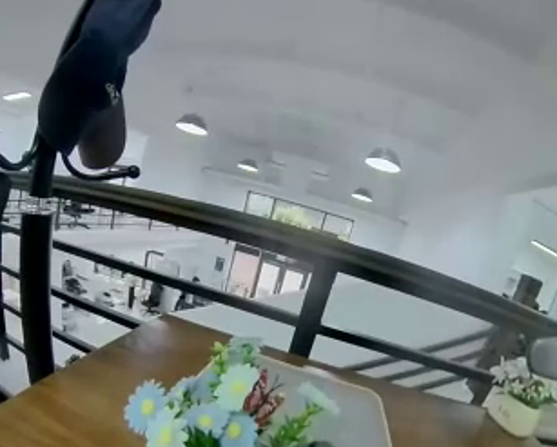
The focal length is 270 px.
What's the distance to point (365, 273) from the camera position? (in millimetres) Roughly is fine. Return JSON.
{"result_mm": 645}
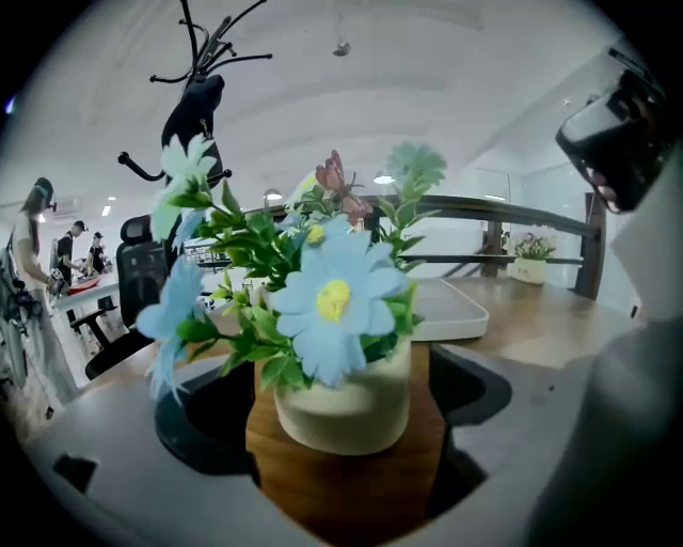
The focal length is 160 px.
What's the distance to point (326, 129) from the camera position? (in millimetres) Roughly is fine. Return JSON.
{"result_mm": 2961}
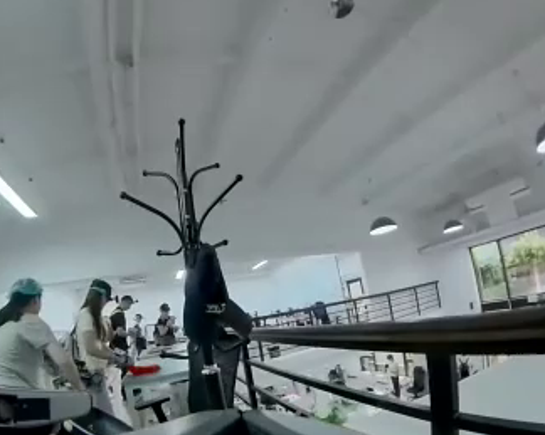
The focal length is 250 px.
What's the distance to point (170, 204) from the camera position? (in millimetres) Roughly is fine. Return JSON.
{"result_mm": 4378}
